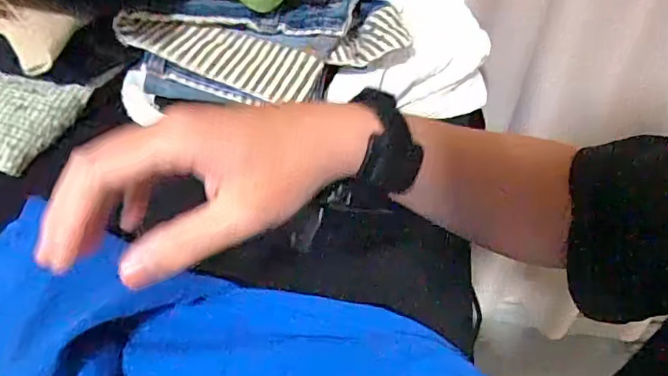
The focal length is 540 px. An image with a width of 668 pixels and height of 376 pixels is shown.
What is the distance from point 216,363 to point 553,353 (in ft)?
2.733

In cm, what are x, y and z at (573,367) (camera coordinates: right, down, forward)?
(44.5, 33.2, 98.7)

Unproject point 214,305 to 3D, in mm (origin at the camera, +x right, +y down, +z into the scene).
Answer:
(-81, 80, 382)

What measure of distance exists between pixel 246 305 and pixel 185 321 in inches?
1.59

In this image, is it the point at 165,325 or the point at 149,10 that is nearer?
the point at 165,325

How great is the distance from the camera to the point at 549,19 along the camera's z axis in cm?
72.0

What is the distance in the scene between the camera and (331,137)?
0.933 feet

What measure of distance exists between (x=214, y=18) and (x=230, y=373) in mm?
297

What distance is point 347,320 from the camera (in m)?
0.387

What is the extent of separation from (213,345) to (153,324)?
0.134 ft

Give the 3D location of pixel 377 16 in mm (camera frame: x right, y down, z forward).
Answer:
(43, -167, 514)

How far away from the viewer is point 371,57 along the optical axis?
0.495 metres

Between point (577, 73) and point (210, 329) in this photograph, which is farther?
point (577, 73)

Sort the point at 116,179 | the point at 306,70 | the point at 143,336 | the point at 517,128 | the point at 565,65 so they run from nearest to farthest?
the point at 116,179 < the point at 143,336 < the point at 306,70 < the point at 565,65 < the point at 517,128

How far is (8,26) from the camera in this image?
1.567 feet

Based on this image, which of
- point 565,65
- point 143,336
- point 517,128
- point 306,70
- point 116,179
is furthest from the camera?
point 517,128

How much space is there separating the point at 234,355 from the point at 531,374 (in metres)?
0.841

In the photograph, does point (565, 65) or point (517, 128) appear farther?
point (517, 128)

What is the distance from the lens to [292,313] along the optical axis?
1.269 feet

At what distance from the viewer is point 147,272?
0.834ft

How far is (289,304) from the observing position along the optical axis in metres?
0.390

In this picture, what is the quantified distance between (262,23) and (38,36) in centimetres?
18.2

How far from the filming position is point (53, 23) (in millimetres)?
469
